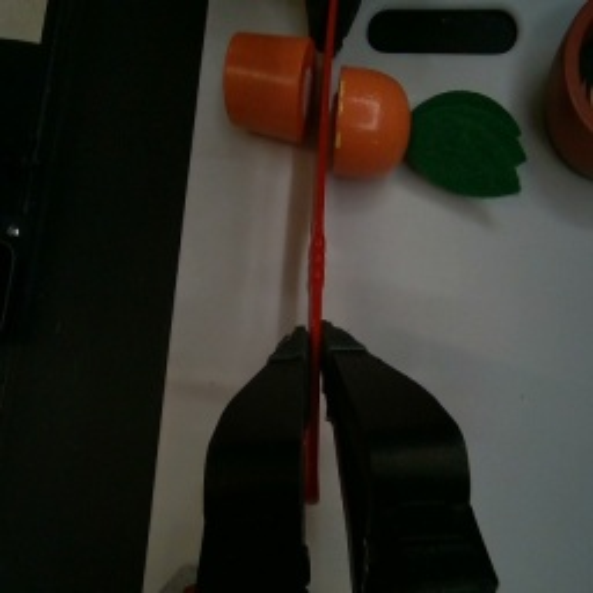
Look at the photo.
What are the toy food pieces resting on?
A white board
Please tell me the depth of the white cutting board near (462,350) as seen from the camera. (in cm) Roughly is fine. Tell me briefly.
18 cm from the camera.
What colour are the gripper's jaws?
The gripper's jaws are black.
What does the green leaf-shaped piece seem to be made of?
Felt or fabric
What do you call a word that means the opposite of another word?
An antonym
